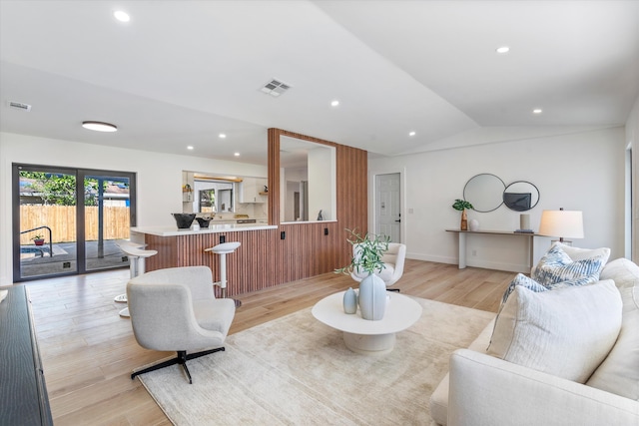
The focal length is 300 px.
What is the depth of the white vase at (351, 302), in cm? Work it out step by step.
Edge pixels: (350, 287), (350, 314)
Actual span: about 23.0 cm
Apparent span = 314 - 287 = 27 px
Distance = focal length * actual span / apparent span = 300 * 23.0 / 27 = 255.6 cm
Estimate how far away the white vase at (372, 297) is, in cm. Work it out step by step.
Edge pixels: (373, 273), (370, 320)
Actual span: about 38.2 cm
Apparent span = sqrt((373 - 370)^2 + (320 - 273)^2) = 47 px
Distance = focal length * actual span / apparent span = 300 * 38.2 / 47 = 243.8 cm
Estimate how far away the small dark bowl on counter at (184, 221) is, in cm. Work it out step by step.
Edge pixels: (172, 215), (196, 215)
Actual span: about 33.4 cm
Apparent span = 196 - 172 = 24 px
Distance = focal length * actual span / apparent span = 300 * 33.4 / 24 = 417.5 cm
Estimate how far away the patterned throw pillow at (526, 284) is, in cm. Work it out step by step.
Edge pixels: (500, 305), (548, 288)
Actual span: about 24.6 cm
Apparent span = sqrt((548 - 500)^2 + (305 - 288)^2) = 51 px
Distance = focal length * actual span / apparent span = 300 * 24.6 / 51 = 144.7 cm
